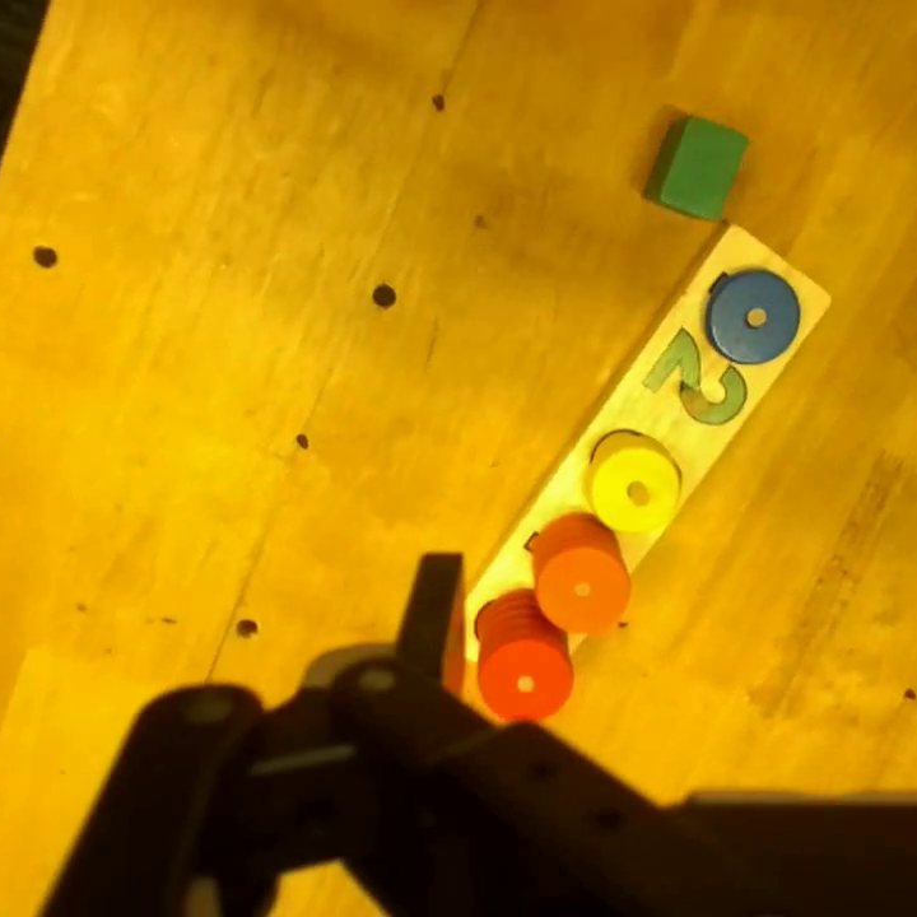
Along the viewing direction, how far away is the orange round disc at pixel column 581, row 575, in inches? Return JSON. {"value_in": 14.3}
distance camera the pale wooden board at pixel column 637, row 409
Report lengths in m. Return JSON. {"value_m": 0.385}
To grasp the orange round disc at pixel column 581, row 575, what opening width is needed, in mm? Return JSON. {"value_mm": 36}
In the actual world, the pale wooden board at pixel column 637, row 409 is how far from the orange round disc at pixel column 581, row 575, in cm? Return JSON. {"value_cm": 7.3}
